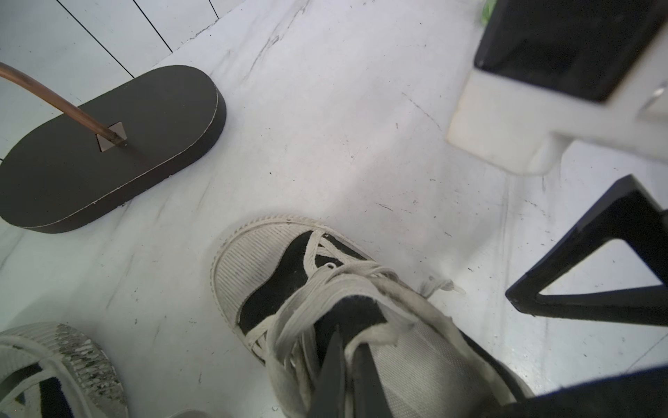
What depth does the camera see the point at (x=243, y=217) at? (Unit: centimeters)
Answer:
20.4
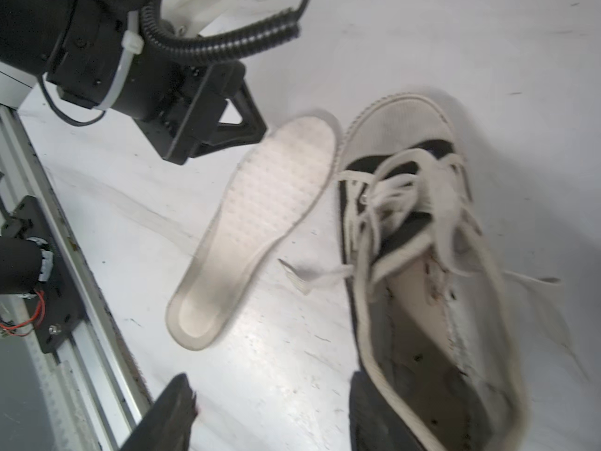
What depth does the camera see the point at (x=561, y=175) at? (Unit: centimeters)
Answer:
23.5
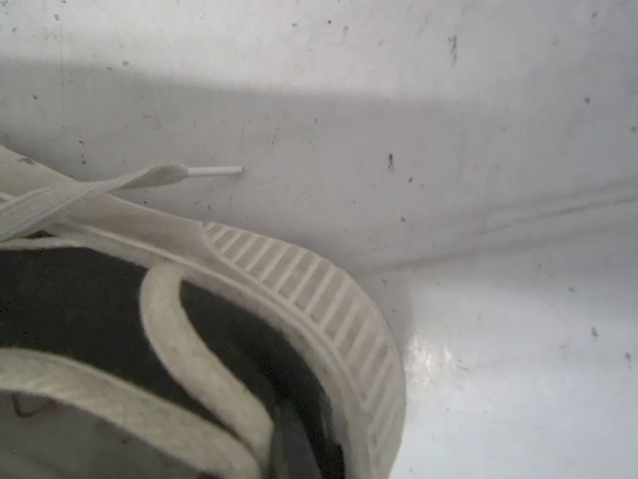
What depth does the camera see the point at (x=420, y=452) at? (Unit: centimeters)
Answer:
15.1
